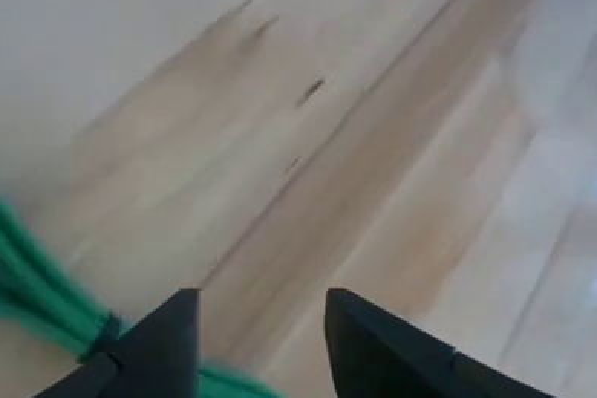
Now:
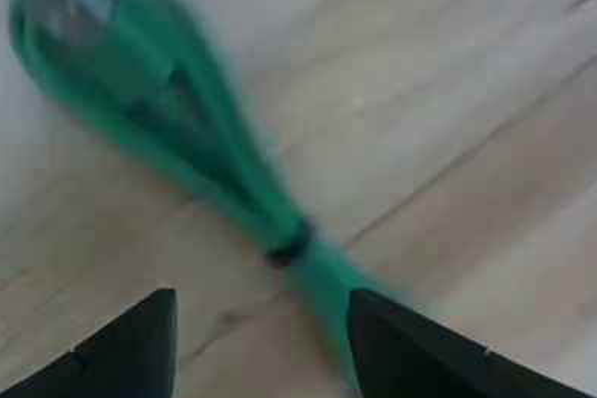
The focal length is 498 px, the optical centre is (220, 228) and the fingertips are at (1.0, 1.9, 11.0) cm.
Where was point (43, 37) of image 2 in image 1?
out of view
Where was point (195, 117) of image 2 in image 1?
out of view
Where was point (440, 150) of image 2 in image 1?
[224, 232]
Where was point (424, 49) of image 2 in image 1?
[190, 149]
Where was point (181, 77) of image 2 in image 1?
out of view
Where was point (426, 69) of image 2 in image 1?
[196, 165]
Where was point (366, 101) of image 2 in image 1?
[149, 200]
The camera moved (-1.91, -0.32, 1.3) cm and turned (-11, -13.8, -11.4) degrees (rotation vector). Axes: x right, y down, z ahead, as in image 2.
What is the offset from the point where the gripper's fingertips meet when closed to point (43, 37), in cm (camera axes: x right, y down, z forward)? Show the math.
In image 1: out of view, so can't triangulate
Depth by eye ≈ 10.2 cm
Right of the camera = (x - centre x) * depth / focal length = (43 - 220) * 10.2 / 498 = -3.6 cm
Down from the camera = (y - centre y) * depth / focal length = (37 - 228) * 10.2 / 498 = -3.9 cm
From the fingertips = (right, down, depth) - fingertips = (-3.6, -3.9, 10.2) - (1.0, 1.9, 11.0) = (-4.6, -5.8, -0.8) cm
Between the fingers? no
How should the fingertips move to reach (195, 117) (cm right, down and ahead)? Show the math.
In image 1: out of view, so can't triangulate
Depth by eye ≈ 11.2 cm
Right of the camera = (x - centre x) * depth / focal length = (195 - 220) * 11.2 / 498 = -0.6 cm
Down from the camera = (y - centre y) * depth / focal length = (117 - 228) * 11.2 / 498 = -2.5 cm
From the fingertips = (right, down, depth) - fingertips = (-0.6, -2.5, 11.2) - (1.0, 1.9, 11.0) = (-1.6, -4.4, 0.2) cm
Between the fingers? no
